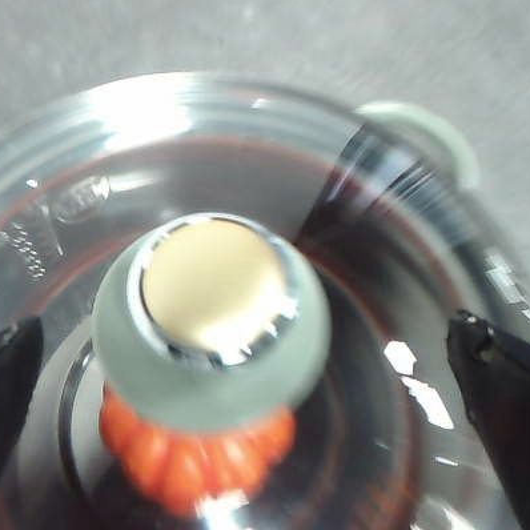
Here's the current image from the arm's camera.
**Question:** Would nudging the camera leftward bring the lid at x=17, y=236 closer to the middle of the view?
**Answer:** Yes

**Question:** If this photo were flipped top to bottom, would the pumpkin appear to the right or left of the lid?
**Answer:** Right

